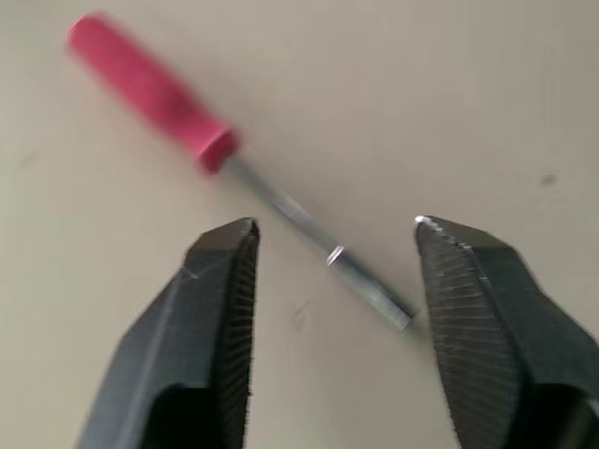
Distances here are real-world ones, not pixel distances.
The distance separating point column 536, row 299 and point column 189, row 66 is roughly 17.5 cm.
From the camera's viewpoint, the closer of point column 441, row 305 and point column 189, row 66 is point column 441, row 305.
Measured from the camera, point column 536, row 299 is 6.7 cm away.
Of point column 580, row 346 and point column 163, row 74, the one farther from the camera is point column 163, row 74.
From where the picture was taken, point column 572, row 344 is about 6.2 cm away.
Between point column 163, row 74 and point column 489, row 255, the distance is 15.2 cm.
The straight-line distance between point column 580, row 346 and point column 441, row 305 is 2.7 cm.
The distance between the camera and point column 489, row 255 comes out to 7.4 cm.
